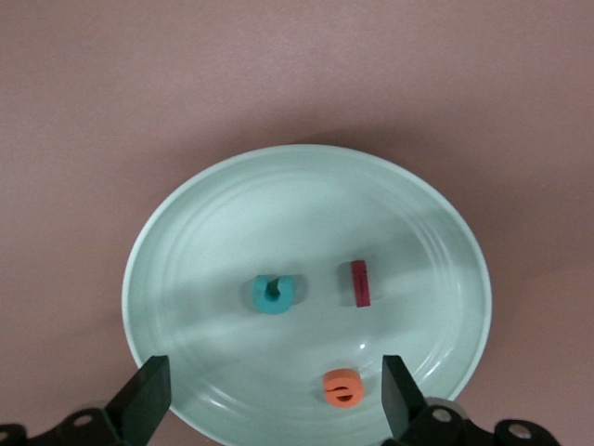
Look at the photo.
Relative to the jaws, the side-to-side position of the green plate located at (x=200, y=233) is 4.3 centimeters to the left.
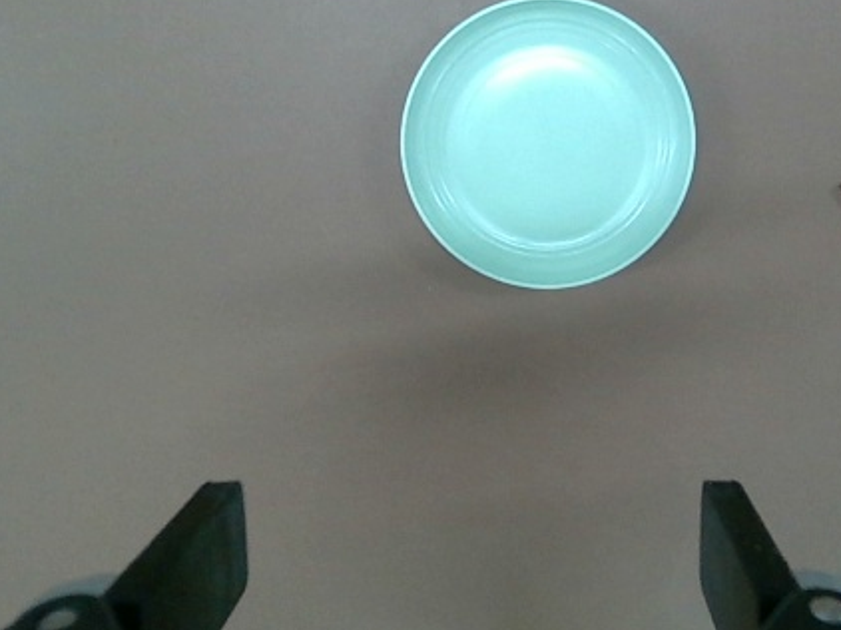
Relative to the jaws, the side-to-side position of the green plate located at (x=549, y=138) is 2.7 centimeters to the right.
